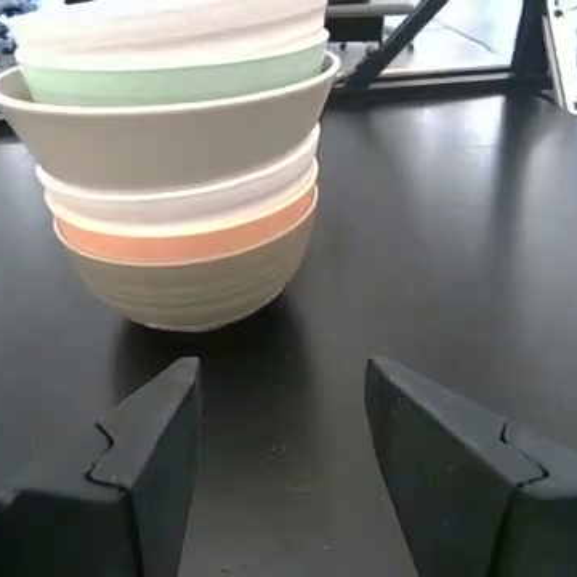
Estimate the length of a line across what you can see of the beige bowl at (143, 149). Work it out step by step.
True size ~ 13.4 cm
Edge pixels: (17, 132), (318, 118)
Size in the image = sqrt((318 - 17)**2 + (132 - 118)**2) = 301 px
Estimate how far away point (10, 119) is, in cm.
22.3
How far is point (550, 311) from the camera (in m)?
0.309
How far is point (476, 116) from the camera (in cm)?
60.4
